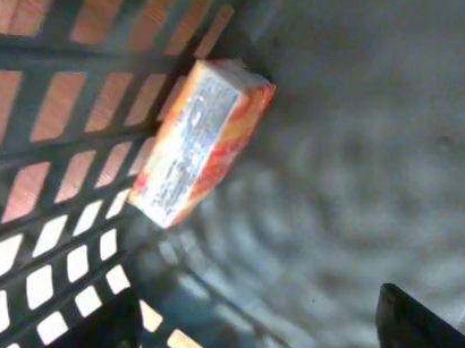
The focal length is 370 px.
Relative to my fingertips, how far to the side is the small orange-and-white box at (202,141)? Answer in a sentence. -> Laterally, the small orange-and-white box at (202,141) lies away from the gripper tips by 2.3 centimeters left.
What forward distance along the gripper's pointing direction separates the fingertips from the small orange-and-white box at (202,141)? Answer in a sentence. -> In the gripper's forward direction, the gap from the tips to the small orange-and-white box at (202,141) measures 7.0 centimeters.
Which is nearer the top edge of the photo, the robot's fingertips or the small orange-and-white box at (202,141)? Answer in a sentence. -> The small orange-and-white box at (202,141) is nearer the top of the photo than the robot's fingertips.
